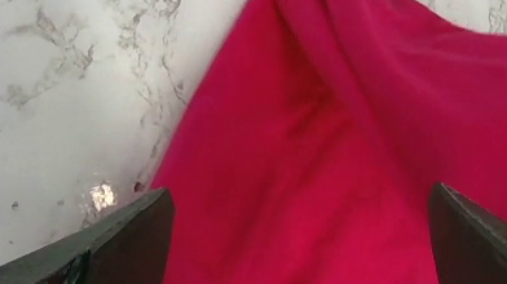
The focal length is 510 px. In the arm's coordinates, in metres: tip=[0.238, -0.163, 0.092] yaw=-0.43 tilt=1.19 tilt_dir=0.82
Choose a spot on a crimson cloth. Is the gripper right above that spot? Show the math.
Crimson cloth: at (343, 100)
Going straight down, the gripper lands at: (185, 212)
Gap right in the picture ≈ 0.067 m
Gap up in the picture ≈ 0.054 m
Picture right, in the arm's axes = (cos(yaw), sin(yaw)) = (cos(-0.43), sin(-0.43)) = (0.909, -0.417)
Picture up, in the arm's axes = (-sin(yaw), cos(yaw)) = (0.417, 0.909)
Move = gap right * picture right + gap up * picture up = 0.067 * (0.909, -0.417) + 0.054 * (0.417, 0.909) = (0.083, 0.021) m
New position = tip + move = (0.238, -0.163) + (0.083, 0.021) = (0.321, -0.142) m
Length of the move = sqrt(0.083^2 + 0.021^2) = 0.086 m
Lined up (within 0.02 m)? 0.086 >= 0.02, so no
